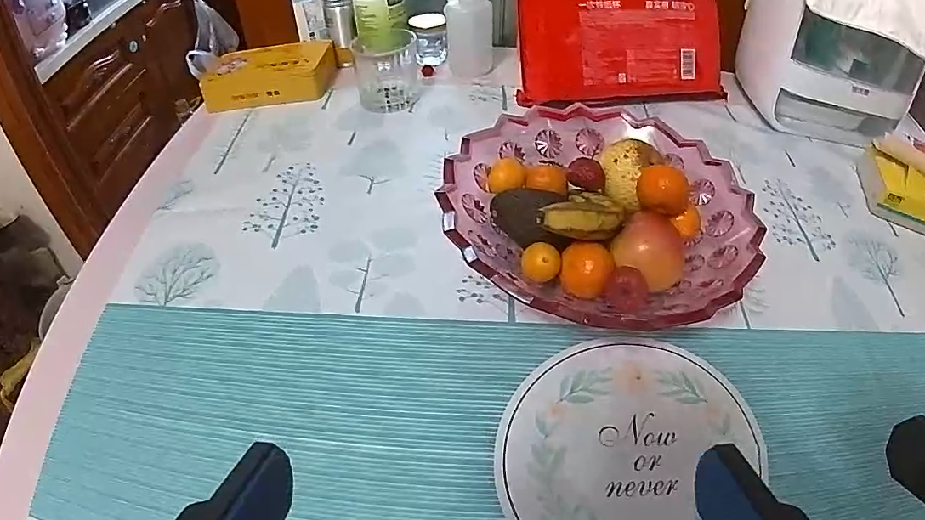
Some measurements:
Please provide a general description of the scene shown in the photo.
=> A table with a patterned covering holds a pink scalloped bowl filled with assorted fruit. Behind and beside the bowl are a red package, a clear glass, several containers, yellow packages and a white appliance. A round mat lies in the foreground, and dark gripper tips are visible along the lower edge.
Please report the distance between the lens and the object at column 649, row 249.
=> 39.6 centimetres
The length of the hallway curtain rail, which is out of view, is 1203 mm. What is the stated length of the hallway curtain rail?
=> 1203 mm
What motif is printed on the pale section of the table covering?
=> Trees
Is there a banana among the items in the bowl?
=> Yes, there is a banana in the bowl.
What would you say the width of the object at column 649, row 249 is?
=> 6.0 centimetres
